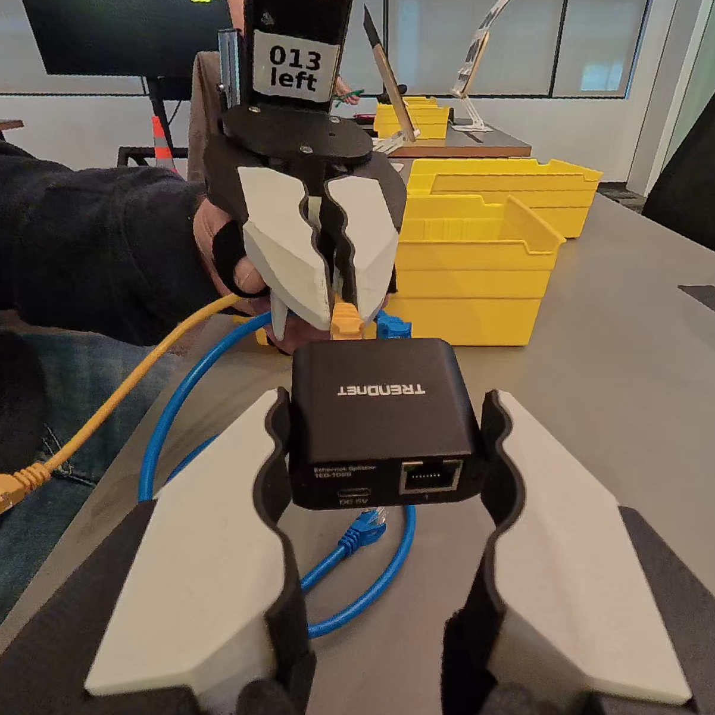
The range from the camera to the surface at (350, 494) is 12.3cm.
The range from the camera to the surface at (474, 705) is 17.5cm.
The range from the camera to the surface at (124, 282) is 34.3cm.
The range from the camera to the surface at (252, 548) is 7.7cm.
The range from the camera to the surface at (225, 50) is 182.2cm.
The range from the camera to the surface at (435, 471) is 12.0cm.
The depth of the surface at (161, 596) is 6.9cm.
The vector from the surface at (124, 282) to the surface at (435, 471) has a length of 29.3cm.
